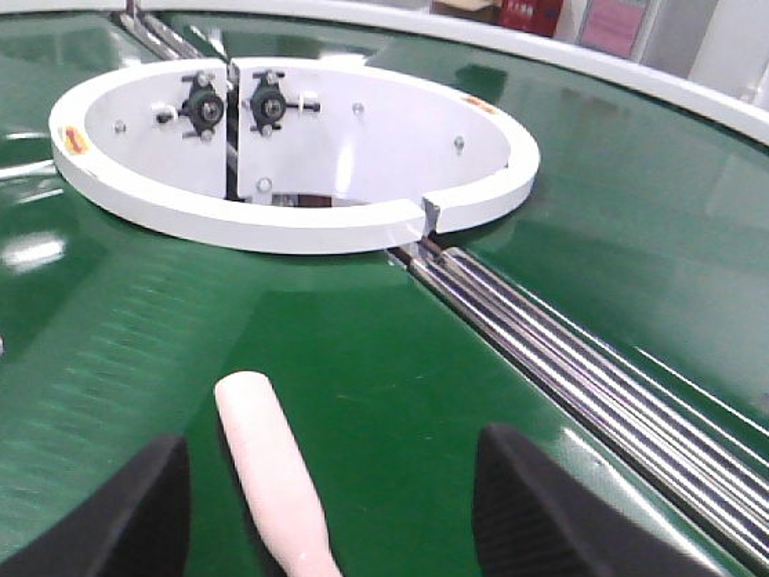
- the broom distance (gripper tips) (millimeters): 275
